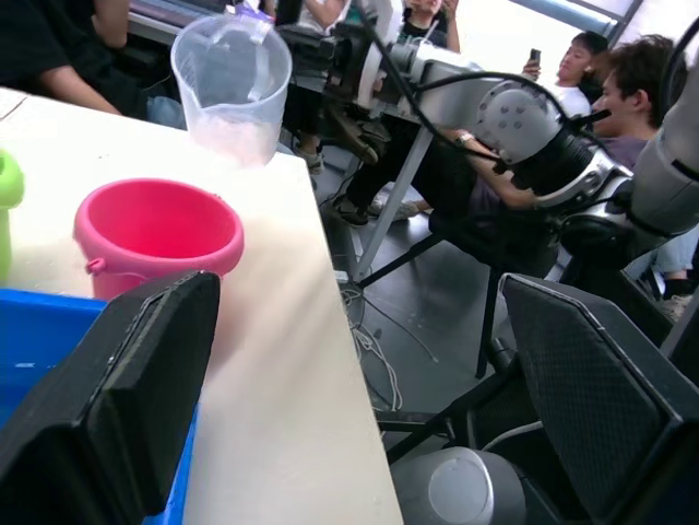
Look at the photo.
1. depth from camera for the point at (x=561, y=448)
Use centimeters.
Approximately 7.7 cm
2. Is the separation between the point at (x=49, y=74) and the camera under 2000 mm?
Yes
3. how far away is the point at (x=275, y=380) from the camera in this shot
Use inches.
Approximately 12.6 in
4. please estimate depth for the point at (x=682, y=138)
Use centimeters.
Approximately 28.7 cm
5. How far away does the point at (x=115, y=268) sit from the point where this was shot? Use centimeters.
Approximately 25.0 cm
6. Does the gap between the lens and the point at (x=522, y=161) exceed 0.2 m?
Yes
